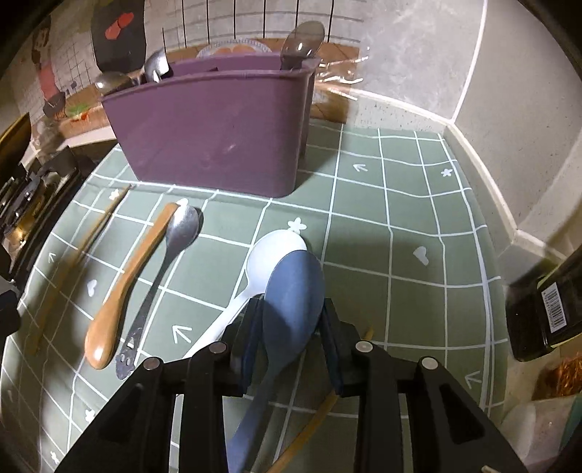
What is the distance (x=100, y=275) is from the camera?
0.135m

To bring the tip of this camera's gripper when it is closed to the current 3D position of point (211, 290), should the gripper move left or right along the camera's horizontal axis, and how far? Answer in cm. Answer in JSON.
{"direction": "left", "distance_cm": 5.2}

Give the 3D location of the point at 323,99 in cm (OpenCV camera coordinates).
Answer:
(4.2, -19.2, 24.3)

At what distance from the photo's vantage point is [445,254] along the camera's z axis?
15.1cm

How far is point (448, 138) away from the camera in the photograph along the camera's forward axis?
21.0cm

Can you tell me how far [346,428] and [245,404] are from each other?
58 mm

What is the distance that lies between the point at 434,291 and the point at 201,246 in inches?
6.85

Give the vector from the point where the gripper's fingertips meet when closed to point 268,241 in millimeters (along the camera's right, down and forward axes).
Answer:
(-16, -40, 20)

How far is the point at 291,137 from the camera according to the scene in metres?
0.138

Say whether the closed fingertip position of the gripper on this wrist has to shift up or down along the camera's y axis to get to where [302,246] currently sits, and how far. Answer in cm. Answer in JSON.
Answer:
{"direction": "up", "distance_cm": 3.7}

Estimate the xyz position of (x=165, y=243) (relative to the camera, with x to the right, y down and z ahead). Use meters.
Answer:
(-0.097, -0.003, 0.154)

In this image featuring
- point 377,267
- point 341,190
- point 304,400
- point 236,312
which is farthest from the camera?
point 341,190

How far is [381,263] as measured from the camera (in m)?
0.151

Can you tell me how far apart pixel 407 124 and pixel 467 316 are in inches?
9.61

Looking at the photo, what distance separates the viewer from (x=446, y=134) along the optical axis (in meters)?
0.214

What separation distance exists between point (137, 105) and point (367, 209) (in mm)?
209

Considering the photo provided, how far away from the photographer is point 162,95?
0.110 meters

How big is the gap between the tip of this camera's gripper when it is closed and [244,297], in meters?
0.030

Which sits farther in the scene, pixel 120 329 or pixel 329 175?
pixel 329 175

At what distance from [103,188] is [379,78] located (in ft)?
1.192

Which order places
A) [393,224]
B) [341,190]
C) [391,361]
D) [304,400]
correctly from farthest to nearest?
[341,190]
[393,224]
[304,400]
[391,361]

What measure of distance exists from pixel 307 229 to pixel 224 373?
0.118 m

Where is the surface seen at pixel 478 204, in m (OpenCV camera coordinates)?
(0.174, -0.040, 0.151)

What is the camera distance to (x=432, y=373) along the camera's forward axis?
0.059 metres

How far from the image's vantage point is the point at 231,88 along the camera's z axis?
10.6cm

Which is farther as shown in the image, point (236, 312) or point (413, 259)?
point (413, 259)

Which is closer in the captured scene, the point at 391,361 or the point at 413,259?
the point at 391,361
